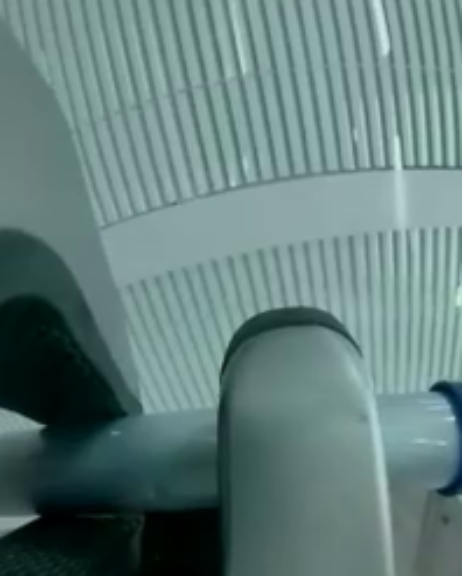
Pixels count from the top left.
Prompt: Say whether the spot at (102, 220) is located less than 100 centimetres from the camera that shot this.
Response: Yes

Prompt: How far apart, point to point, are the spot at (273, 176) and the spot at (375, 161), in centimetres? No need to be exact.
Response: 14

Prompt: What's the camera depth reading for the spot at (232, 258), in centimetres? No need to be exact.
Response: 53

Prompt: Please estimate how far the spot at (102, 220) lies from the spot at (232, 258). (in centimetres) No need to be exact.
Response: 20

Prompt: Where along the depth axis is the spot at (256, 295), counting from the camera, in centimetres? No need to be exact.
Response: 54

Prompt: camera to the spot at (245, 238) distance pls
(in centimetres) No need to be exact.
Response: 51

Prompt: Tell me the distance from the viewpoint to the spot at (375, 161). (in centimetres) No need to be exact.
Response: 48

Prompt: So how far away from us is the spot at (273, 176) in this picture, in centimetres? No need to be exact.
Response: 50

